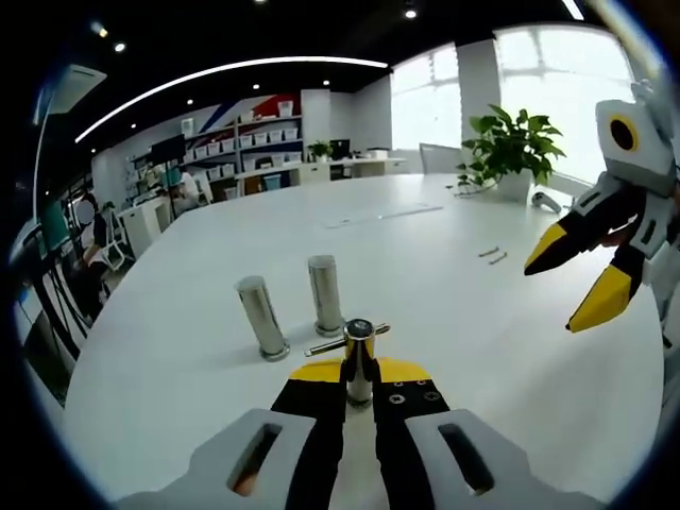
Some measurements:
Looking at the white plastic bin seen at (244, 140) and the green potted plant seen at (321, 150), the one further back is the white plastic bin.
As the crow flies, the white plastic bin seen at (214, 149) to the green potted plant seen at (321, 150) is 276 centimetres.
